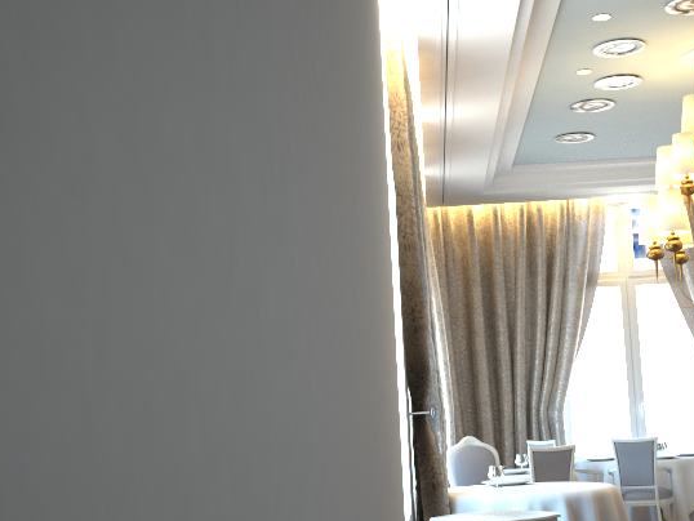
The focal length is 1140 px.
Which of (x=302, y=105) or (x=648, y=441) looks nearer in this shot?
(x=302, y=105)

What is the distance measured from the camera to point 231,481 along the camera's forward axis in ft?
3.83

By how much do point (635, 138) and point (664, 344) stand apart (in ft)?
30.3

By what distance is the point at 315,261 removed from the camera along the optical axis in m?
2.16

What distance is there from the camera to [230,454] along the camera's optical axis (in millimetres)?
1169

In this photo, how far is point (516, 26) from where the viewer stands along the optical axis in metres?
8.07

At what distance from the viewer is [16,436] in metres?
0.58

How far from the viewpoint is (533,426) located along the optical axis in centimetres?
1394

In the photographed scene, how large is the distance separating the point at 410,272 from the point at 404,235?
269 millimetres

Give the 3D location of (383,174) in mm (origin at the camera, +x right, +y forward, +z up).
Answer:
(195, 6046, 452)

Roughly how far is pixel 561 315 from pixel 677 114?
12.1 feet

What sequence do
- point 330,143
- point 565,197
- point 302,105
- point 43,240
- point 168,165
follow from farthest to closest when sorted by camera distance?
point 565,197
point 330,143
point 302,105
point 168,165
point 43,240

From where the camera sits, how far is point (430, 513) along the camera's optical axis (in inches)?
319

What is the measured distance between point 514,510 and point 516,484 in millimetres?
1010

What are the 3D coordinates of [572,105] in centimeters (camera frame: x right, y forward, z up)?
(216, 1096, 149)

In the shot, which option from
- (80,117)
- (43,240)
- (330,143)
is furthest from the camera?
(330,143)

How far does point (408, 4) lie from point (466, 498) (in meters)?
3.75

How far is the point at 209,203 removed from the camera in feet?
3.74

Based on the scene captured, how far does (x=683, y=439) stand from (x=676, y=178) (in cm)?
1236

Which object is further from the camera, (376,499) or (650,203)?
(650,203)

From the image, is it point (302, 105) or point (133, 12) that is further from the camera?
point (302, 105)

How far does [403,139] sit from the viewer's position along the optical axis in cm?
796

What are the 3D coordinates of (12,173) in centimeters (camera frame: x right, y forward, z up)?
(-17, 60, 5)
